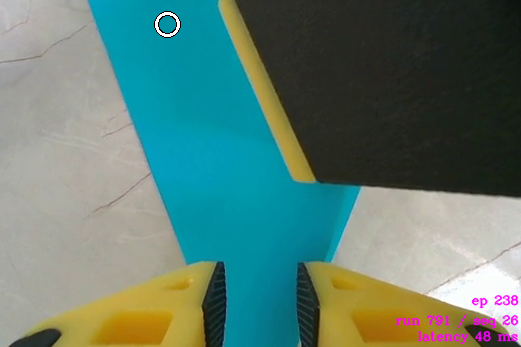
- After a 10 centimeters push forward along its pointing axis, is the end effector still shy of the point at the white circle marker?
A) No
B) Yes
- A) No
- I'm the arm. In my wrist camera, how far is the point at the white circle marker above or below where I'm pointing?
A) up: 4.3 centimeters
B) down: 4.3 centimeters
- A) up: 4.3 centimeters
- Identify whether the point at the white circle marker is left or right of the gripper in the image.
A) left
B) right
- A) left
